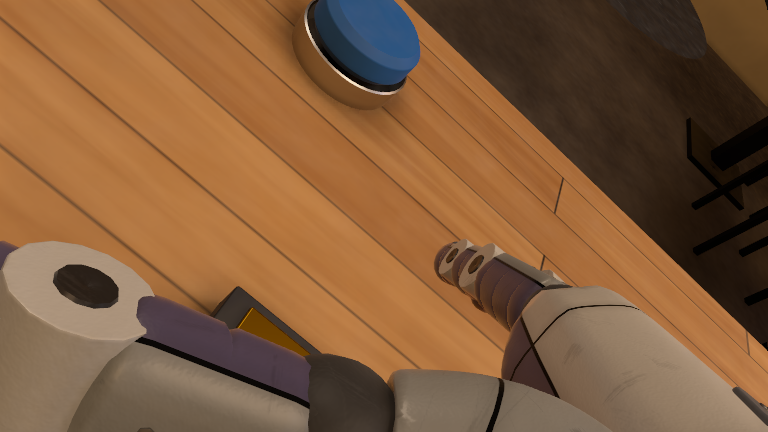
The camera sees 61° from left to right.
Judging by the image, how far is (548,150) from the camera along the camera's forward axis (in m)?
0.85

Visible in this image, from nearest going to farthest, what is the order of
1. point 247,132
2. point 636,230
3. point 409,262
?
point 247,132 < point 409,262 < point 636,230

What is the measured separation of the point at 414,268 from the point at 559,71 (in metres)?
2.72

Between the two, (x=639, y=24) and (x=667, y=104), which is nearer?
(x=639, y=24)

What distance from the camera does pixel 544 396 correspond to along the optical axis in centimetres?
9.0

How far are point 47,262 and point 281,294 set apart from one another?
414 mm

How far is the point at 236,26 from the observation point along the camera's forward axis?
23.75 inches

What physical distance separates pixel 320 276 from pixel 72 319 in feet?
1.47

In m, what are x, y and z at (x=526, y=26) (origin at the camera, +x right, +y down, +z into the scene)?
(0.677, -0.901, 3.116)

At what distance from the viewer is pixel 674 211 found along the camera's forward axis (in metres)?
3.05

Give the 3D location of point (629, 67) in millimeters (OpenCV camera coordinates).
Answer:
(1396, -844, 3726)

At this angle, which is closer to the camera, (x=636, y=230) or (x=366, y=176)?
(x=366, y=176)

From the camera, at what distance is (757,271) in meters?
3.31

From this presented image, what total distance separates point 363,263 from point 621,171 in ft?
8.59

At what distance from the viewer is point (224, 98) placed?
1.794ft

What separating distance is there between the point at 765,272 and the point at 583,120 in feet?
4.41

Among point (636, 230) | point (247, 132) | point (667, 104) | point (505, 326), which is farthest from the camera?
point (667, 104)

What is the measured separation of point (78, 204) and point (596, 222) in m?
0.62

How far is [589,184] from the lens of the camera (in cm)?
87.4

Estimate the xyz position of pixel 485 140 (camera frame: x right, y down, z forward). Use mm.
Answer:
(119, -89, 769)

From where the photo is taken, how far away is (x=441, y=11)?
8.712 feet

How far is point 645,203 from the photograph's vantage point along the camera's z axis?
290.3 cm

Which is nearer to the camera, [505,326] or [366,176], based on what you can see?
[505,326]
